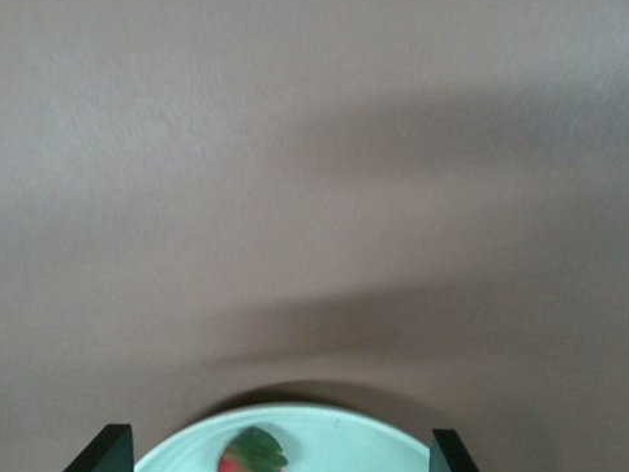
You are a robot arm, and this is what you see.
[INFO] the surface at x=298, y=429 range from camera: 0.243 meters.
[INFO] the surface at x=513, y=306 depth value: 0.236 meters.
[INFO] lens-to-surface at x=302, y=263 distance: 0.234 meters.
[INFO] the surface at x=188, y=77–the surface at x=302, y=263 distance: 0.095 meters.
